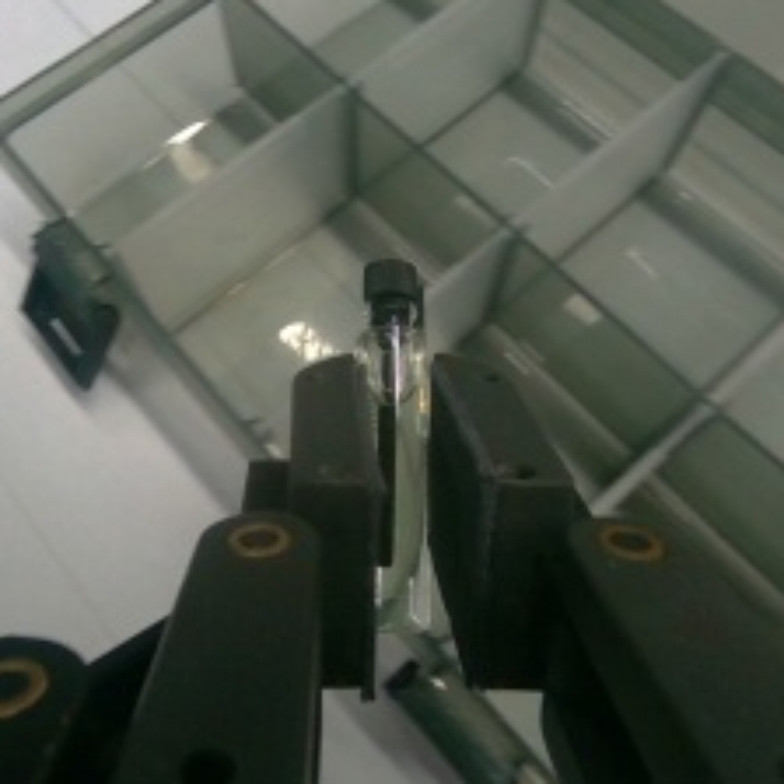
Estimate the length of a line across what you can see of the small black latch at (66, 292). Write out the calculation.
Actual span ≈ 2.9 cm
Opposite edges: (33, 243), (107, 353)
Span in the image = sqrt((107 - 33)^2 + (353 - 243)^2) = 133 px
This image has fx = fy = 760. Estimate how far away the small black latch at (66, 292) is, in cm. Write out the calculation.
Distance = focal length * actual span / span in the image = 760 * 2.9 / 133 = 16.6 cm
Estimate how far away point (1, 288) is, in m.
0.196
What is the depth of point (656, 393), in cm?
14.2
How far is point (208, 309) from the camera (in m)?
0.188
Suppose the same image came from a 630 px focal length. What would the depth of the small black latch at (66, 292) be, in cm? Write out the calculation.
Distance = focal length * actual span / span in the image = 630 * 2.9 / 133 = 13.7 cm
